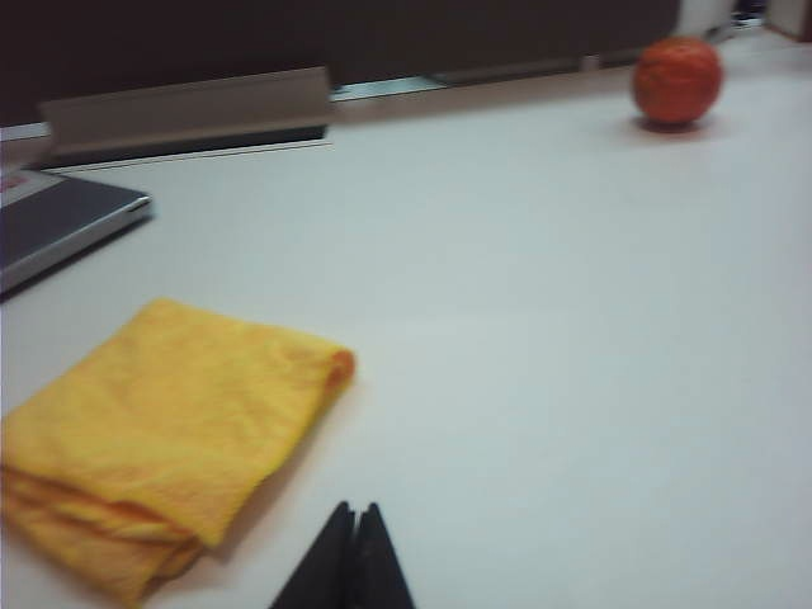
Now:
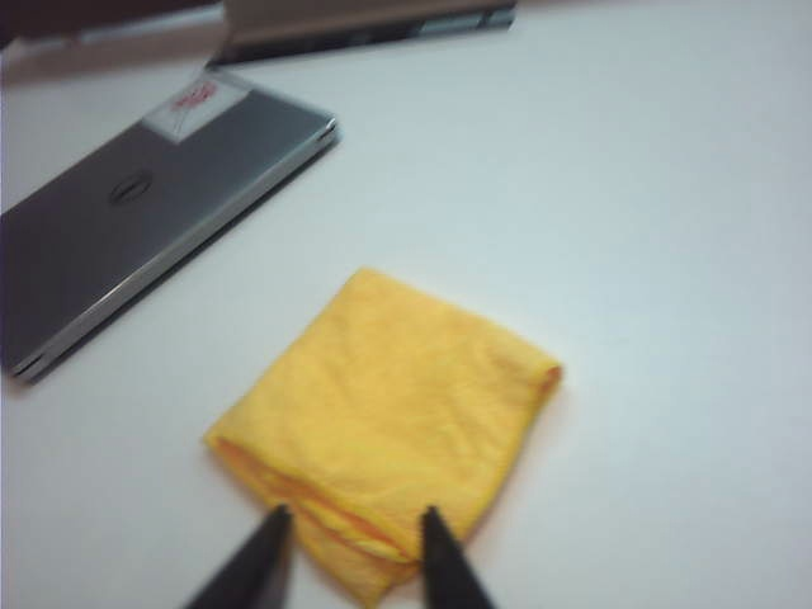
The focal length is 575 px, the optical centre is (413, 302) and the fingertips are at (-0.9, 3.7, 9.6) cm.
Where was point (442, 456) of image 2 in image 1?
[228, 442]
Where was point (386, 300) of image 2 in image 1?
[183, 321]
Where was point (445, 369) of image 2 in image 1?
[240, 371]
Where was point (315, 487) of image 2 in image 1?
[74, 483]
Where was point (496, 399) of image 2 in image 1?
[288, 386]
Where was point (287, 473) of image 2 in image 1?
[42, 475]
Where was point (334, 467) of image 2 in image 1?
[100, 461]
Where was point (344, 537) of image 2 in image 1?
[104, 528]
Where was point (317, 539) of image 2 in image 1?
[72, 543]
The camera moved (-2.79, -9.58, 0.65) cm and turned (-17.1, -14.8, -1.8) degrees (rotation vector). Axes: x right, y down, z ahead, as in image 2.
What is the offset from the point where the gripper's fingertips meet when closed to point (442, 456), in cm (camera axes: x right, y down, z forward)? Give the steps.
Match in image 1: (228, 442)
Lens distortion: small
Corrected for the turn = (228, 442) rotated by (17.1, 14.8, 1.8) degrees = (385, 261)
Disparity in y = 261 − 456 = -195 px
Pixels from centre = 261 − 302 = -41 px
Depth = (focal length × move down − pixels from centre × move ahead) ÷ disparity = (575 × (-9.58) − (-41) × 0.65) ÷ (-195) = (-5508.5 − (-26.65)) ÷ (-195) = -5481.85 ÷ (-195) = 28.1 cm
Right of the camera = (x − centre x) × depth ÷ focal length = (442 − 413) × 28.1 ÷ 575 = 1.4 cm
Down from the camera = (y − centre y) × depth ÷ focal length = (456 − 302) × 28.1 ÷ 575 = 7.5 cm
Offset = (right, down, depth) − fingertips = (1.4, 7.5, 28.1) − (-0.9, 3.7, 9.6) = (2.3, 3.8, 18.5) cm
Between the fingers? no
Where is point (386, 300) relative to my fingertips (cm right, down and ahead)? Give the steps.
Match in image 1: (183, 321)
Lens distortion: small
Corrected for the turn = (183, 321) rotated by (17.1, 14.8, 1.8) degrees = (340, 144)
Disparity in y = 144 − 300 = -156 px
Pixels from centre = 144 − 302 = -158 px
Depth = (focal length × move down − pixels from centre × move ahead) ÷ disparity = (575 × (-9.58) − (-158) × 0.65) ÷ (-156) = (-5508.5 − (-102.7)) ÷ (-156) = -5405.8 ÷ (-156) = 34.7 cm
Right of the camera = (x − centre x) × depth ÷ focal length = (386 − 413) × 34.7 ÷ 575 = -1.6 cm
Down from the camera = (y − centre y) × depth ÷ focal length = (300 − 302) × 34.7 ÷ 575 = -0.1 cm
Offset = (right, down, depth) − fingertips = (-1.6, -0.1, 34.7) − (-0.9, 3.7, 9.6) = (-0.7, -3.8, 25.1) cm
Between the fingers? no
